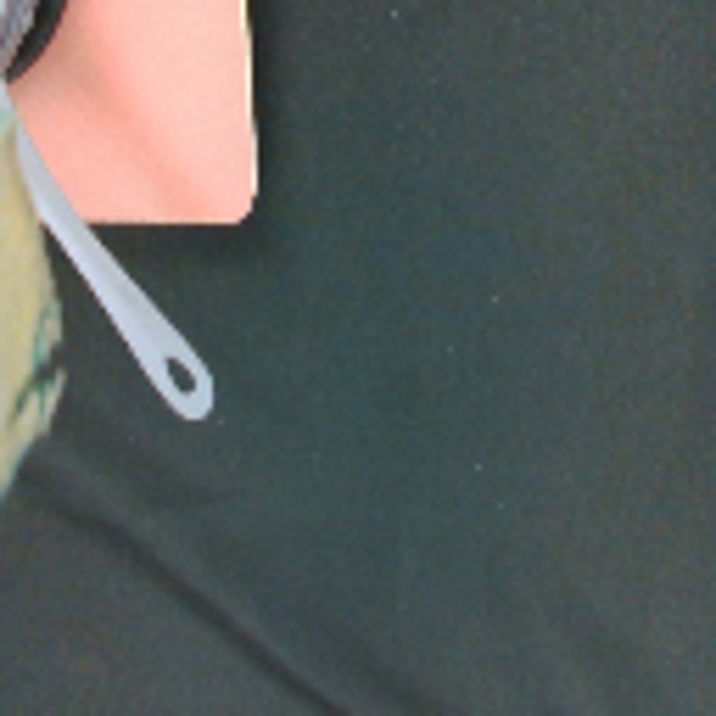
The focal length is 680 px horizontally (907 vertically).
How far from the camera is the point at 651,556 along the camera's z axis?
35.1 cm

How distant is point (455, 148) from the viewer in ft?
0.95

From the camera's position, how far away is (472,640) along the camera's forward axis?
36.6 cm

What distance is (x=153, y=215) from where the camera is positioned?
27.1cm

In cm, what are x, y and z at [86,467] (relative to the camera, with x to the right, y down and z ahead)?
(-13.0, 3.7, 33.1)

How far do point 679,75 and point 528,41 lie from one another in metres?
0.06

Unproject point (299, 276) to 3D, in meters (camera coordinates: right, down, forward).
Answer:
(-0.026, -0.030, 0.305)

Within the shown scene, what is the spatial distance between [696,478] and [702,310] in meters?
0.07

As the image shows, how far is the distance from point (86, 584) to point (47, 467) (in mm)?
53

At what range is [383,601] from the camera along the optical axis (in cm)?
35.8

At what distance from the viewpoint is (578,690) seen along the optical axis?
0.37m

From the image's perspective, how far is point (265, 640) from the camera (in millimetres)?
365

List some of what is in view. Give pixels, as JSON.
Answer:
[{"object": "grey looped pot handle", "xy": [125, 304]}, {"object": "pinkish board", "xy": [153, 114]}]

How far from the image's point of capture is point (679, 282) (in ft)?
1.01

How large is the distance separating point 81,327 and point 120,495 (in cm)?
6.7
